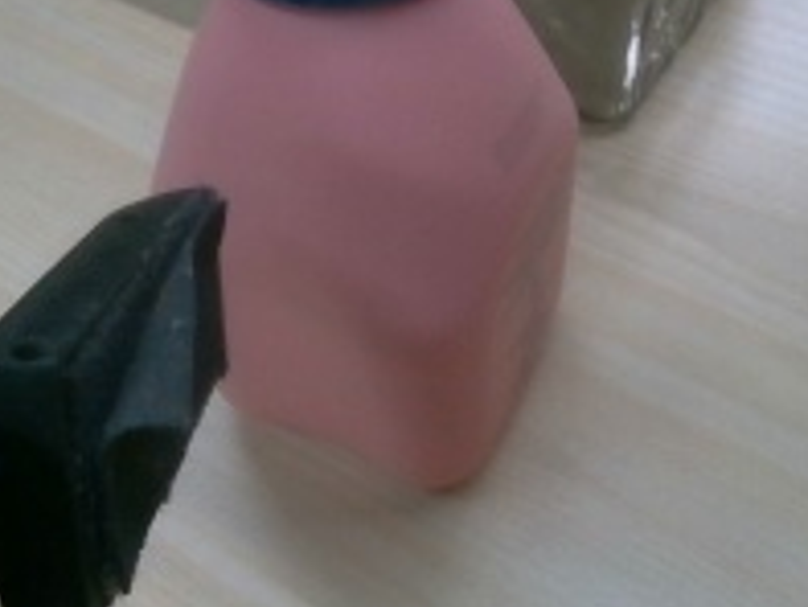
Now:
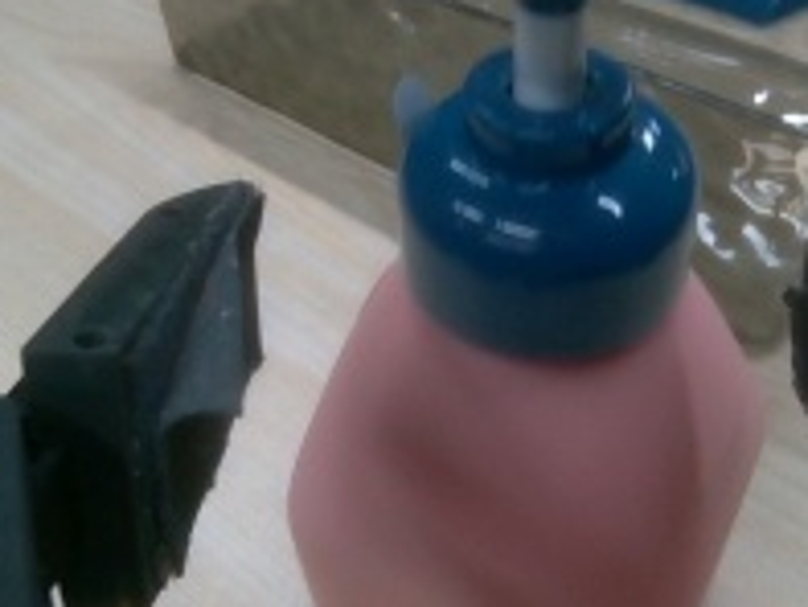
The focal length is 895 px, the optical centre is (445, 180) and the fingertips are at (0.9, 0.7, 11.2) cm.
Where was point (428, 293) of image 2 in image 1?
out of view
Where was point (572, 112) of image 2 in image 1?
out of view
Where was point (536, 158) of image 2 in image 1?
out of view
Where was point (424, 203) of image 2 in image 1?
out of view
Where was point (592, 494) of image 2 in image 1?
[401, 132]
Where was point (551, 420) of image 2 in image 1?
[353, 66]
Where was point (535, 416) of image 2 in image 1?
[340, 65]
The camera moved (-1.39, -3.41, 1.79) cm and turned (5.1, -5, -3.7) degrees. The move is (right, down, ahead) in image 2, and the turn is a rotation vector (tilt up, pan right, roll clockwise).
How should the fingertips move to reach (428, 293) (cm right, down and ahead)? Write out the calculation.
In image 1: out of view, so can't triangulate
Depth by eye: about 11.1 cm
Right of the camera = (x - centre x) * depth / focal length = (428 - 445) * 11.1 / 895 = -0.2 cm
Down from the camera = (y - centre y) * depth / focal length = (293 - 180) * 11.1 / 895 = 1.4 cm
From the fingertips = (right, down, depth) - fingertips = (-0.2, 1.4, 11.1) - (0.9, 0.7, 11.2) = (-1.1, 0.7, -0.1) cm
Between the fingers? yes
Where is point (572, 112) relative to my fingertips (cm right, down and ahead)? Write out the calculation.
In image 1: out of view, so can't triangulate
Depth by eye: about 9.9 cm
Right of the camera = (x - centre x) * depth / focal length = (572 - 445) * 9.9 / 895 = 1.4 cm
Down from the camera = (y - centre y) * depth / focal length = (112 - 180) * 9.9 / 895 = -0.8 cm
From the fingertips = (right, down, depth) - fingertips = (1.4, -0.8, 9.9) - (0.9, 0.7, 11.2) = (0.5, -1.5, -1.3) cm
Between the fingers? maybe
